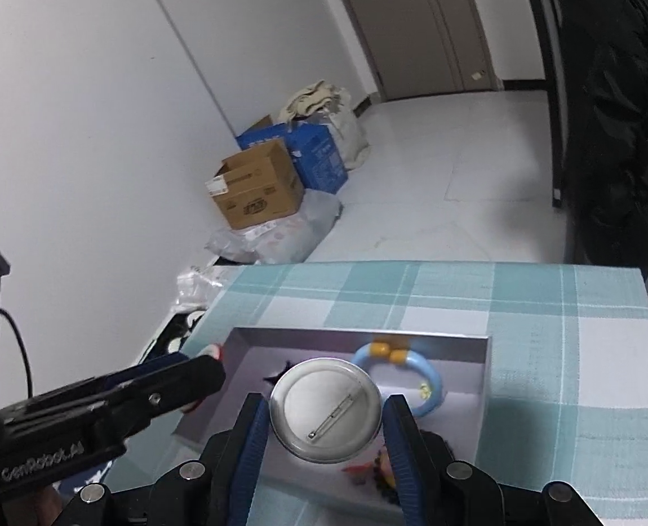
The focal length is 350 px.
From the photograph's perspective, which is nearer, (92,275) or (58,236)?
(58,236)

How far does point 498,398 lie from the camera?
0.630 ft

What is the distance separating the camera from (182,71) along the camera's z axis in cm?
106.6

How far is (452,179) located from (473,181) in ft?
0.261

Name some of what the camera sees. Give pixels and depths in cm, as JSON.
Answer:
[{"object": "round silver pin badge", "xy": [325, 411], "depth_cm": 11.8}]

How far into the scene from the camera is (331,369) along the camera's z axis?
0.130 meters

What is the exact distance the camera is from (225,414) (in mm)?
230

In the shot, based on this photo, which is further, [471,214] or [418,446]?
[471,214]

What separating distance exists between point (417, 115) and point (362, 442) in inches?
82.49

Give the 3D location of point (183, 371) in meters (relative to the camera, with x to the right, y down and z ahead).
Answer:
(-0.061, 0.045, 0.135)

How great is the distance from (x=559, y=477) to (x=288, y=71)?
185.3cm

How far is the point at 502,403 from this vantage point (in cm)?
18.8

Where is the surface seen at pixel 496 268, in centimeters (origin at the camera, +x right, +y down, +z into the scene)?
(15.1, 0.1, 27.8)

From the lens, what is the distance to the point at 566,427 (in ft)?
0.510

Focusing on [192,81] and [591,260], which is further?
[192,81]

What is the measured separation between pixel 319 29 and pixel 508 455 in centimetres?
228.8

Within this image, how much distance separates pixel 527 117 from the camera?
57.49 inches

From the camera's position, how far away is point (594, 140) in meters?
0.287
